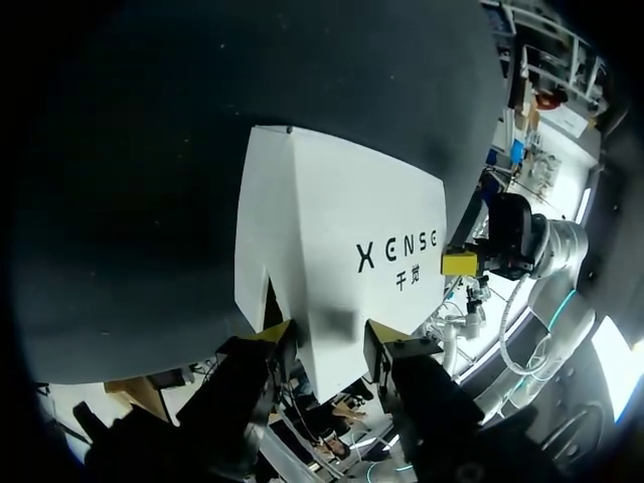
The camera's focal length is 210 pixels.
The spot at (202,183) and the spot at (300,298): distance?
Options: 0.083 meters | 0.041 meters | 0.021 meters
0.083 meters
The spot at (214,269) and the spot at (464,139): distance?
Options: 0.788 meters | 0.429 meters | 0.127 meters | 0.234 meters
0.429 meters
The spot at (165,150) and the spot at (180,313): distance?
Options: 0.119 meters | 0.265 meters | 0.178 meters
0.119 meters
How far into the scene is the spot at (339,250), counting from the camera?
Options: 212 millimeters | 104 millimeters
104 millimeters
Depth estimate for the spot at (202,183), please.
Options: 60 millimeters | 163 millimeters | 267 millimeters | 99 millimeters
99 millimeters
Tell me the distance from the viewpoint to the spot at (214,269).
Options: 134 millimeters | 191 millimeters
134 millimeters
